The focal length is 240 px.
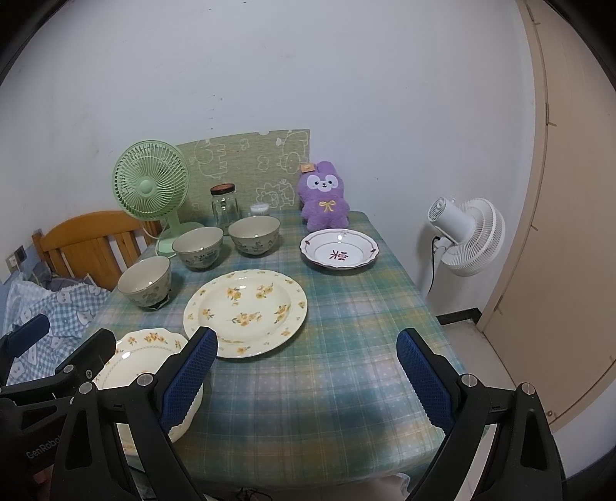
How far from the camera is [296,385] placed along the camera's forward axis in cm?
28.5

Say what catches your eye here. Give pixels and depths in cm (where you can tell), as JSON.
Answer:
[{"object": "round flowered plate", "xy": [246, 308], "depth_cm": 40.3}, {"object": "small red-trimmed dish", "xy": [340, 253], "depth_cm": 55.2}, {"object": "purple plush rabbit", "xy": [325, 200], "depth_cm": 63.6}, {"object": "checked tablecloth", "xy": [327, 385], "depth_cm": 28.2}, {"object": "glass jar", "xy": [224, 206]}, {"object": "green fan", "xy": [152, 189], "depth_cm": 45.8}]

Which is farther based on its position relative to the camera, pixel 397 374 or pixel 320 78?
pixel 320 78

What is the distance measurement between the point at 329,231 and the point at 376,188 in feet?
0.991

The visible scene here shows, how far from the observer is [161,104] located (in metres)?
0.525

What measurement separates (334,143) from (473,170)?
585 millimetres

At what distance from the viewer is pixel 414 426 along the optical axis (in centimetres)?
21.8

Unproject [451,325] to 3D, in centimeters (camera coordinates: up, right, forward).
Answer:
(-37.6, 87.7, 121.4)

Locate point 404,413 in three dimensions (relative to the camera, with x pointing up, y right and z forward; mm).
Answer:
(-187, 122, 236)

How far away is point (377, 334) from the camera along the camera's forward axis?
351 mm

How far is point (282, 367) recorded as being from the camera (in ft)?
1.013

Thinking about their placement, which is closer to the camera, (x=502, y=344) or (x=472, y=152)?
(x=472, y=152)

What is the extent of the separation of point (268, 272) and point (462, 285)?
1103 mm

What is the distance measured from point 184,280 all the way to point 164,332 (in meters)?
0.193

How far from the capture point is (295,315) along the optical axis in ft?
1.146

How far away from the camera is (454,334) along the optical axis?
1.155 m

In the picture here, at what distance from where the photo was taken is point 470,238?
63.4 cm

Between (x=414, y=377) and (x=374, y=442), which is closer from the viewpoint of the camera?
(x=414, y=377)
